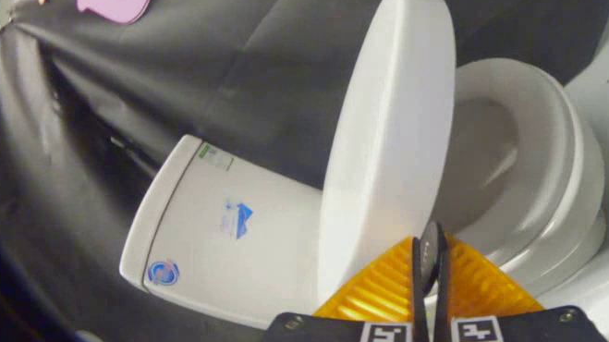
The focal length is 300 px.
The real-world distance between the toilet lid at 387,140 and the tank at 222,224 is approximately 42.0 cm.
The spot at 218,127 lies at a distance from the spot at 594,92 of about 89.6 cm.
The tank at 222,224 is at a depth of 48.7 cm.
